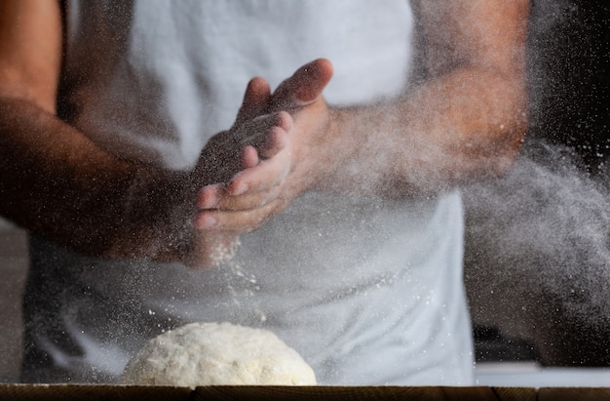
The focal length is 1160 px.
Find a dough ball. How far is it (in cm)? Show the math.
Location: (217, 358)
Endpoints: (132, 358), (311, 368)
Size in the image = √((311 − 132)² + (368 − 358)²) = 179 px
Real size ≈ 17.5 cm
Depth = focal length × real size ÷ size in the image = 1160 × 17.5 ÷ 179 = 113.4 cm
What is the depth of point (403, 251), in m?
1.193
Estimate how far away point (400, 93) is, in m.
1.194
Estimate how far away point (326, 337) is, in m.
1.187
